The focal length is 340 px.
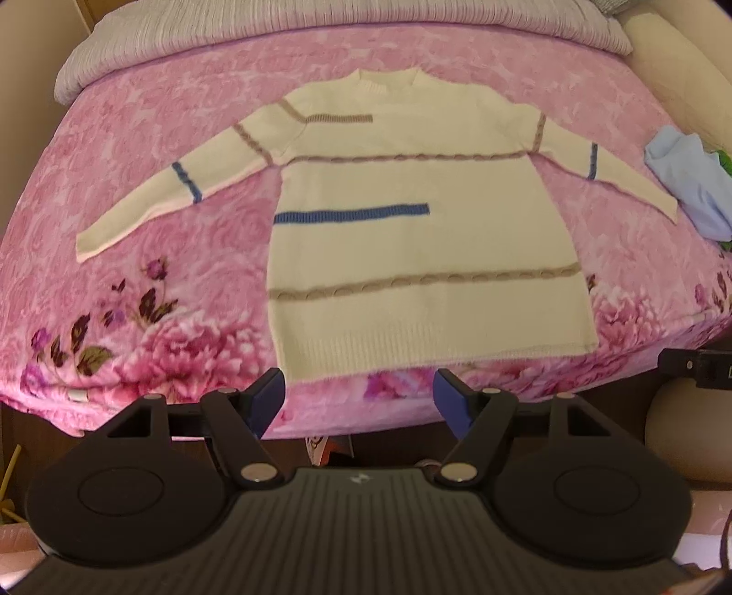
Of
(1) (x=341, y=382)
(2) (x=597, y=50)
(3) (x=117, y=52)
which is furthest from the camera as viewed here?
(2) (x=597, y=50)

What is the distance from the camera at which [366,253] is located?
0.441m

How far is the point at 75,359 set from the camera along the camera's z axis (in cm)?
37.7

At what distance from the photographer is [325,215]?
462mm

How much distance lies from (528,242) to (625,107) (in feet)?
2.237

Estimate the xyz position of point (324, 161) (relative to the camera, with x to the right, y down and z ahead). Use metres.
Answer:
(-0.056, -0.204, 0.508)

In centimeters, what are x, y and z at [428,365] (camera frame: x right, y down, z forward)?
(8.0, 8.6, 38.7)

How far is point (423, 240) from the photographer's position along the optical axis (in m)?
0.448

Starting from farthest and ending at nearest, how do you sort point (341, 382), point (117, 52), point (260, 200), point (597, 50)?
point (597, 50) > point (117, 52) > point (260, 200) > point (341, 382)

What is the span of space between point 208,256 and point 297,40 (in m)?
0.647

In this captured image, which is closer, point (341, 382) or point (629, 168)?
point (341, 382)

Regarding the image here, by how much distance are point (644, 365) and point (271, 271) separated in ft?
2.517

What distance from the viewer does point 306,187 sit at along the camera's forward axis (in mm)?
483

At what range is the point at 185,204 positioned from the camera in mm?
493

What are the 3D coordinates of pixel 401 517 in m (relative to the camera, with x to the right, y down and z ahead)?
(0.007, 0.039, 0.049)

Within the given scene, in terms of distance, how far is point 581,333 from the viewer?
0.388 meters

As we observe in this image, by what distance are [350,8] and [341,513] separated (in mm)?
1004

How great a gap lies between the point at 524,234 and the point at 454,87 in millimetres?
376

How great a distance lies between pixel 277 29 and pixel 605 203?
0.892m

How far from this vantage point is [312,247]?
0.442 meters

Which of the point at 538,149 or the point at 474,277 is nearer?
the point at 474,277

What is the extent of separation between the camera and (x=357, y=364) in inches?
15.23

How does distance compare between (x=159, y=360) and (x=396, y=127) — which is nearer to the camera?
(x=159, y=360)
